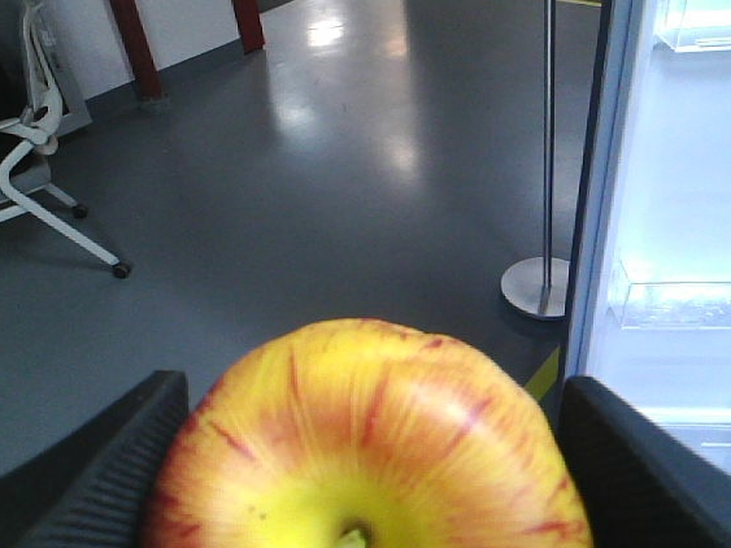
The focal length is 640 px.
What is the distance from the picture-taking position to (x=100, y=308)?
2079mm

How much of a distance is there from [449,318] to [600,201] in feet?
3.540

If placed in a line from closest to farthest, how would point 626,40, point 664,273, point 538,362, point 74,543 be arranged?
point 74,543 → point 626,40 → point 664,273 → point 538,362

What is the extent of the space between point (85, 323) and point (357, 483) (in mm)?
2123

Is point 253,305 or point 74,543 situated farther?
point 253,305

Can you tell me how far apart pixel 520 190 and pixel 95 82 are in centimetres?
207.1

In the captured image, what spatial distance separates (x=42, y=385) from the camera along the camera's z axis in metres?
1.831

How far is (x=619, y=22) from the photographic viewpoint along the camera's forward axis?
0.677m

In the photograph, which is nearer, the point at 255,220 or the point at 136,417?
the point at 136,417

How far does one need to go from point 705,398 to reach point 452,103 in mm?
2279

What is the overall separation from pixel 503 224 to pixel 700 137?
4.772ft

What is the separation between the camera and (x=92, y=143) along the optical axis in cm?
307.9

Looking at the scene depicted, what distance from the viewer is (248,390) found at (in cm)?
9.6

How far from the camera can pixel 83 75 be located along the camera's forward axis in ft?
9.957

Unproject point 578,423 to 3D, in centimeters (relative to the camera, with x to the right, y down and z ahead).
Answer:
(3.5, 2.4, 10.5)

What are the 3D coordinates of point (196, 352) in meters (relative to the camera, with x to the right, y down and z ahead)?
(-0.485, 0.226, 1.875)

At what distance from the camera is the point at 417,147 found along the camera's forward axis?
2735 mm

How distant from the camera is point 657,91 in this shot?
0.722m

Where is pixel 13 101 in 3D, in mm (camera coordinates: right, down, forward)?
(-1133, -556, 2109)

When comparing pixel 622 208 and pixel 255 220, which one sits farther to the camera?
pixel 255 220

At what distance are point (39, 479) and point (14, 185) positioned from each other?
2.104m

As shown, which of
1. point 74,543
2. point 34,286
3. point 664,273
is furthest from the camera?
point 34,286

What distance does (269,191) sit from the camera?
8.429ft
